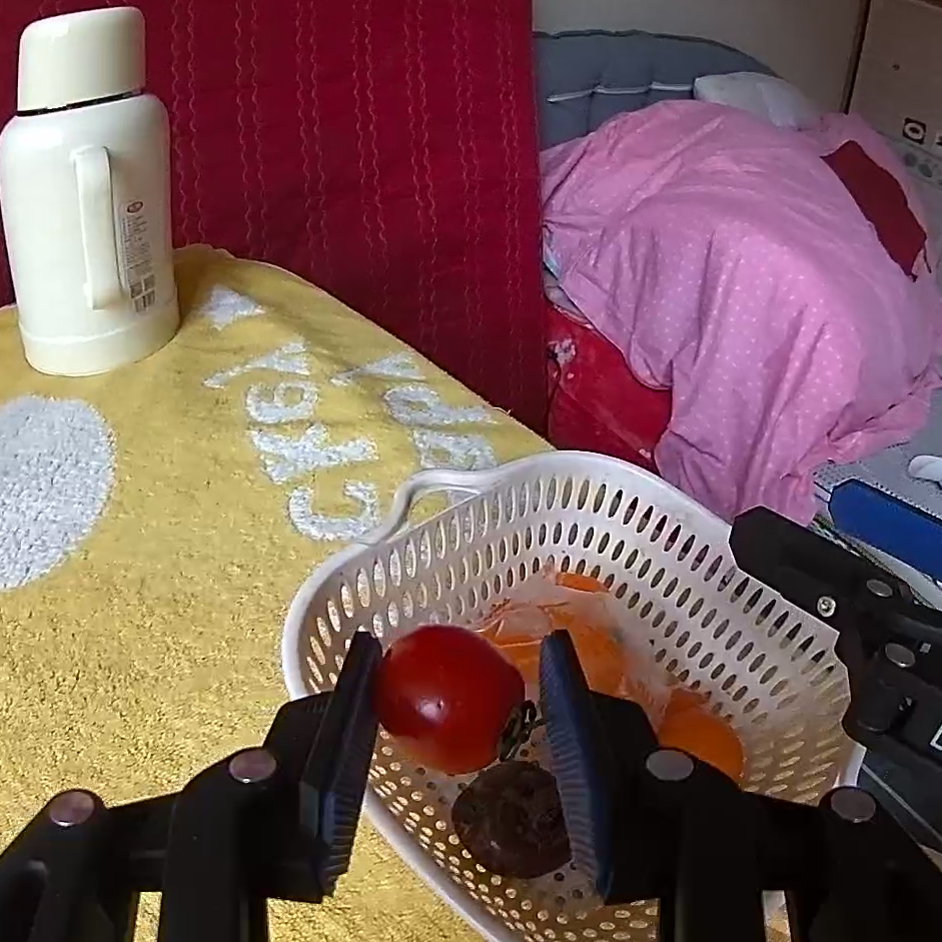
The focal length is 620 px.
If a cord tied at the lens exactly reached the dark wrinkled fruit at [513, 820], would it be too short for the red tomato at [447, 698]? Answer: no
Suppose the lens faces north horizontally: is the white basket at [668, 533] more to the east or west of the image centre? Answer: east
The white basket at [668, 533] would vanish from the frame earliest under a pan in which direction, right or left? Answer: left
